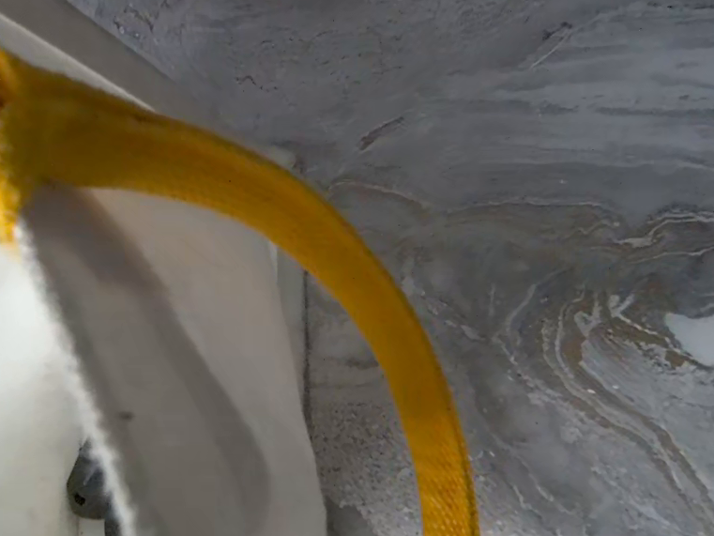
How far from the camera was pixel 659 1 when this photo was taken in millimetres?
278

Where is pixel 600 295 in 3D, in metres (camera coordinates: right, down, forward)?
(0.085, 0.010, 0.257)

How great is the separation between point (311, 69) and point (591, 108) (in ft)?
0.434

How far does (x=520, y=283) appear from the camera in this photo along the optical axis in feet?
0.879

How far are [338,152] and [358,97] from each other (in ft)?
0.090

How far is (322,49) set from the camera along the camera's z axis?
0.333 metres

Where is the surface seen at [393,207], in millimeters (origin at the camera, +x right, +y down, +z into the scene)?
(13, -25, 295)

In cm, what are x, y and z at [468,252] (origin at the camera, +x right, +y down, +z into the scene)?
(4.2, -0.6, 27.8)

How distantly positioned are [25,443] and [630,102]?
1.023 feet

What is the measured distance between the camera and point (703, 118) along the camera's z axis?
0.262 metres

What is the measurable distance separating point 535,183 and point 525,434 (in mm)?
93

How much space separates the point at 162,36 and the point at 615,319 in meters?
0.289

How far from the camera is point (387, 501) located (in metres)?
0.264

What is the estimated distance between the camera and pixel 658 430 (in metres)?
0.240

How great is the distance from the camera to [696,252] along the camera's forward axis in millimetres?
251

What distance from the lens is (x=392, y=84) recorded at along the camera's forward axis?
31.2 centimetres

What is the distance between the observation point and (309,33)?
33.9 cm

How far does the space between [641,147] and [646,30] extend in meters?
0.046
